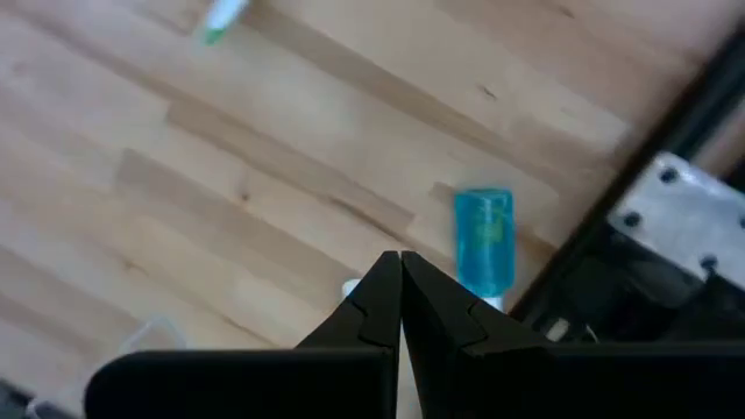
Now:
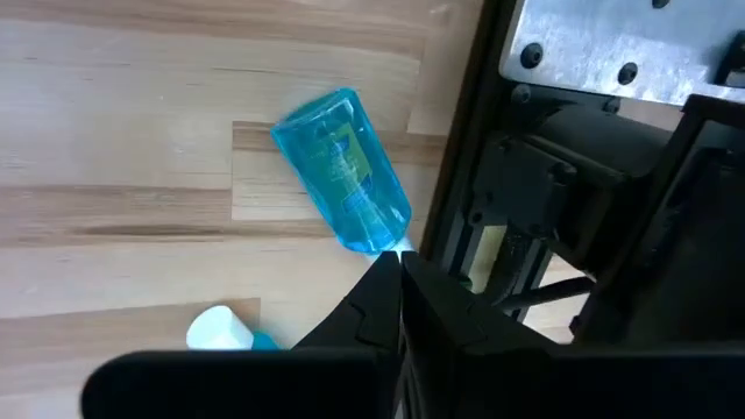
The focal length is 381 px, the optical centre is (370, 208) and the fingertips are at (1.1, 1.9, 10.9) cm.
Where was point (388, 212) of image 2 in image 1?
[498, 272]
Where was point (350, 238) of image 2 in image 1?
[468, 277]
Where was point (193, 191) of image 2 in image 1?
[395, 206]
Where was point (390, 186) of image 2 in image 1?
[507, 257]
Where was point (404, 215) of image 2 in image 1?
[508, 280]
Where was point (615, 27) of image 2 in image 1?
[704, 229]
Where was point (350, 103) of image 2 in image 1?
[506, 198]
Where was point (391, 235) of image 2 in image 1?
[494, 288]
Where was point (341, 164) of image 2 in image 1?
[485, 229]
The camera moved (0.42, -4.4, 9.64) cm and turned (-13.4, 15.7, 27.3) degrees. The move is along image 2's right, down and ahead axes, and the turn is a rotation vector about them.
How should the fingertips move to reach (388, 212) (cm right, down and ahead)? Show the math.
In image 1: (498, 272)
Lens distortion: small
Corrected for the turn = (498, 272) rotated by (13.4, -15.7, -27.3) degrees = (386, 145)
Shift in y = 145 - 212 = -67 px
Pixels from centre = 145 - 208 = -63 px
Depth = (focal length · move down - pixels from centre · move ahead) / shift = (381 · (-4.4) - (-63) · 9.64) / (-67) = (-1676.4 - (-607.32)) / (-67) = -1069.08 / (-67) = 16.0 cm
Right of the camera = (x - centre x) · depth / focal length = (388 - 370) · 16.0 / 381 = 0.8 cm
Down from the camera = (y - centre y) · depth / focal length = (212 - 208) · 16.0 / 381 = 0.2 cm
From the fingertips = (right, down, depth) - fingertips = (0.8, 0.2, 16.0) - (1.1, 1.9, 10.9) = (-0.3, -1.7, 5.1) cm
Would the fingertips close on that exact spot? no
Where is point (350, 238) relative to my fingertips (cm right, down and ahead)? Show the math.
In image 1: (468, 277)
Lens distortion: small
Corrected for the turn = (468, 277) rotated by (13.4, -15.7, -27.3) degrees = (364, 163)
Shift in y = 163 - 238 = -75 px
Pixels from centre = 163 - 208 = -45 px
Depth = (focal length · move down - pixels from centre · move ahead) / shift = (381 · (-4.4) - (-45) · 9.64) / (-75) = (-1676.4 - (-433.8)) / (-75) = -1242.6 / (-75) = 16.6 cm
Right of the camera = (x - centre x) · depth / focal length = (350 - 370) · 16.6 / 381 = -0.9 cm
Down from the camera = (y - centre y) · depth / focal length = (238 - 208) · 16.6 / 381 = 1.3 cm
From the fingertips = (right, down, depth) - fingertips = (-0.9, 1.3, 16.6) - (1.1, 1.9, 10.9) = (-2.0, -0.6, 5.7) cm
Would the fingertips close on that exact spot? no
